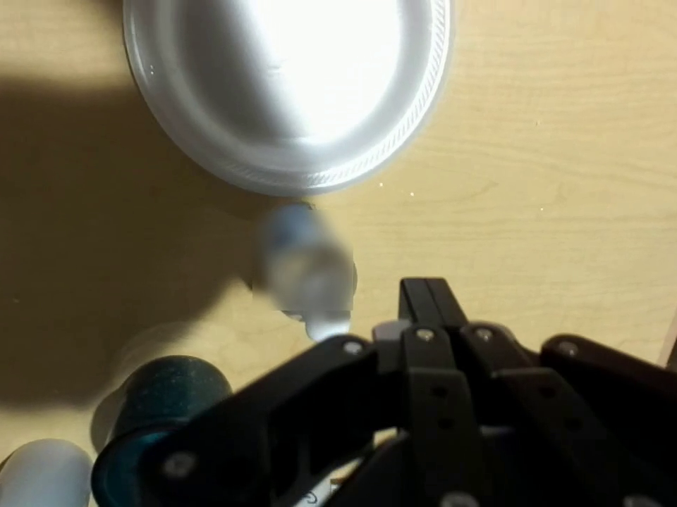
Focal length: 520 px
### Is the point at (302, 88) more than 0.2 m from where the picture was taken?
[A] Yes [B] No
A

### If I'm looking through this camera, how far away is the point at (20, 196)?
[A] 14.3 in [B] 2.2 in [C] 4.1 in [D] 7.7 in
A

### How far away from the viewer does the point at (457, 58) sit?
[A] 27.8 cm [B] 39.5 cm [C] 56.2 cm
B

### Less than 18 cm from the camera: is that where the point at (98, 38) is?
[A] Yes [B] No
B

